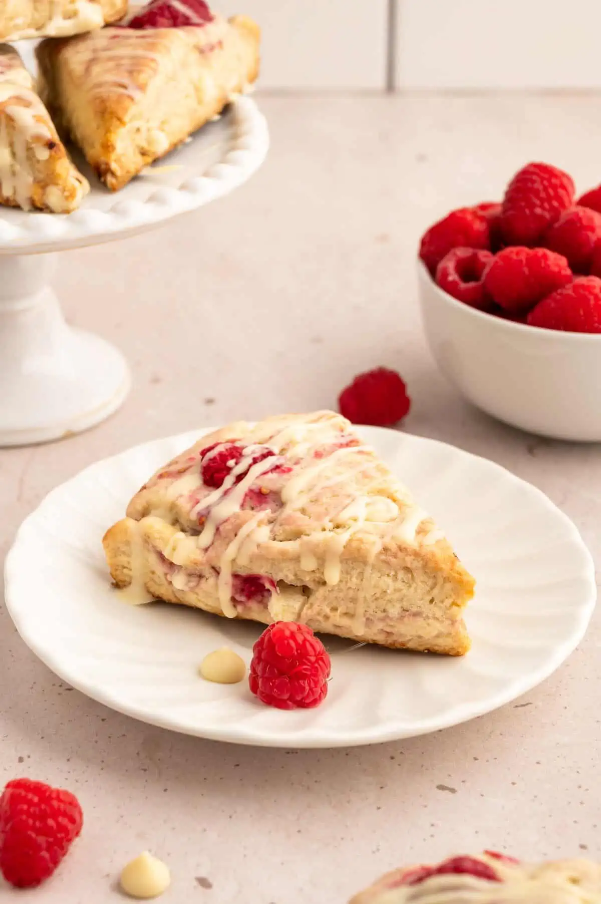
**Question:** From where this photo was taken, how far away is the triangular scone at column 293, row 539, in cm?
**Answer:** 52 cm

